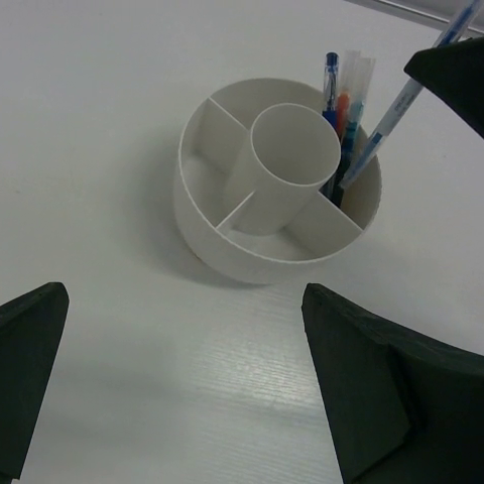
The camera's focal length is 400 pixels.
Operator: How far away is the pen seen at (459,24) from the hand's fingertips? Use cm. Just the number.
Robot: 20.7
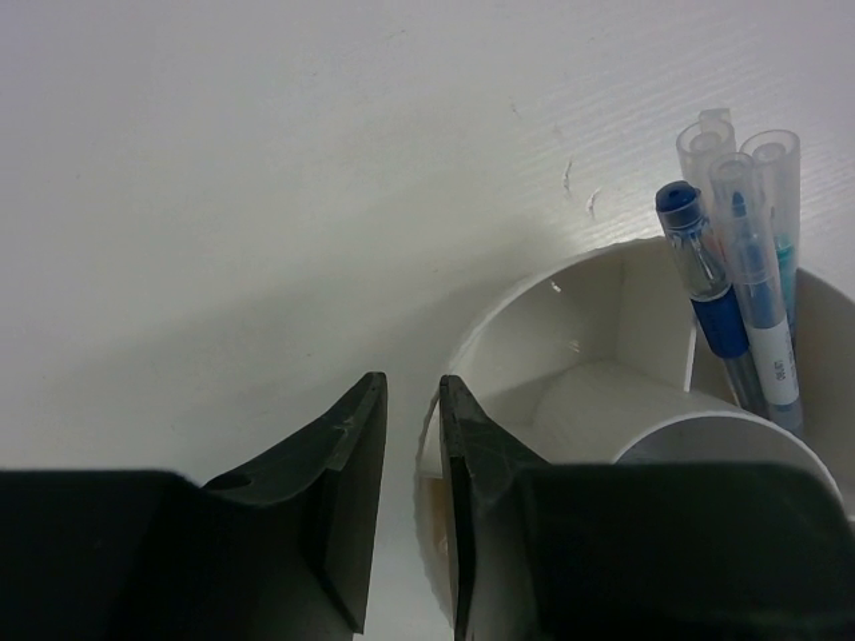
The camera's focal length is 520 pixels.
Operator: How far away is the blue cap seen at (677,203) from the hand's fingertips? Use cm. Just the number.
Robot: 8.3
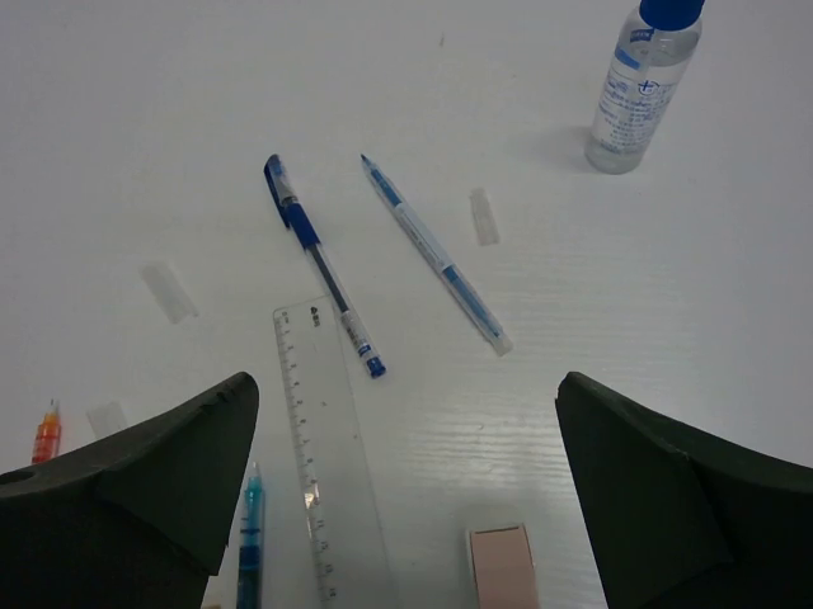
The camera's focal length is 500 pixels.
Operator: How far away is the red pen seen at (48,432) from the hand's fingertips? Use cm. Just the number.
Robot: 22.6
